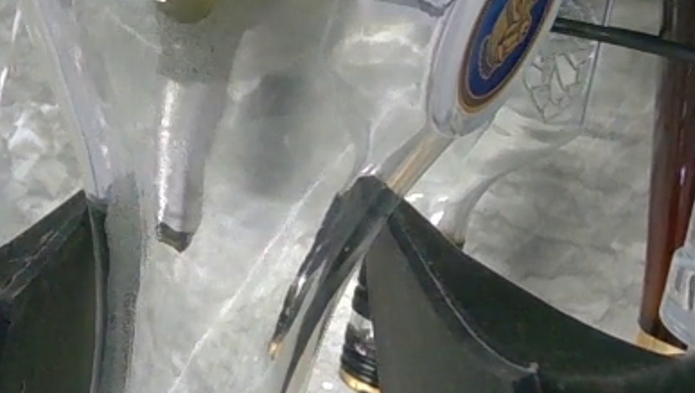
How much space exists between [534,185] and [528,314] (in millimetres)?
210

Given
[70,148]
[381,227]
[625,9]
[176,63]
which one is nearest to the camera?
[176,63]

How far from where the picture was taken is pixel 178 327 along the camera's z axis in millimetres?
113

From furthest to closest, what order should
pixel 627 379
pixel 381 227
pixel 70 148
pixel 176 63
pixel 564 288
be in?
1. pixel 70 148
2. pixel 564 288
3. pixel 381 227
4. pixel 176 63
5. pixel 627 379

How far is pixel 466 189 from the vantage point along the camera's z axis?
286mm

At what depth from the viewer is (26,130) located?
1.241ft

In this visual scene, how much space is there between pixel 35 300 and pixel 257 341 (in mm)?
36

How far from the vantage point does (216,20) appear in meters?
0.10

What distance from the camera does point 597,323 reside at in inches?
11.50

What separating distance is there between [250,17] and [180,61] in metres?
0.01

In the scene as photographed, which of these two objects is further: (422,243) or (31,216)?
(31,216)

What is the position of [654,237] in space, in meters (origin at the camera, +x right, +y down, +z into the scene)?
(0.089, 0.011, 0.241)

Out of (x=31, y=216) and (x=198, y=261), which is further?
(x=31, y=216)

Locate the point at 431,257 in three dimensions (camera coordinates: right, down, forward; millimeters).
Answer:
(11, 8, 104)

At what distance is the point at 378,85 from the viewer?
0.11 m

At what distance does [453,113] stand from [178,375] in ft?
0.18

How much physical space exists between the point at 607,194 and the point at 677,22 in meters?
0.07

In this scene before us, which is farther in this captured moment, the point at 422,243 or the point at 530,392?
the point at 422,243

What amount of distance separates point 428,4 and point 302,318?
0.05 metres

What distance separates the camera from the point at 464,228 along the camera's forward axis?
298 millimetres

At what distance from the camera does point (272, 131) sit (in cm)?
10.5

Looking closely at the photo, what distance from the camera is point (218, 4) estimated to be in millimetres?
98

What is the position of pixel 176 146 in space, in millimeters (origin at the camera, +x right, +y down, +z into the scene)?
(-23, -7, 103)
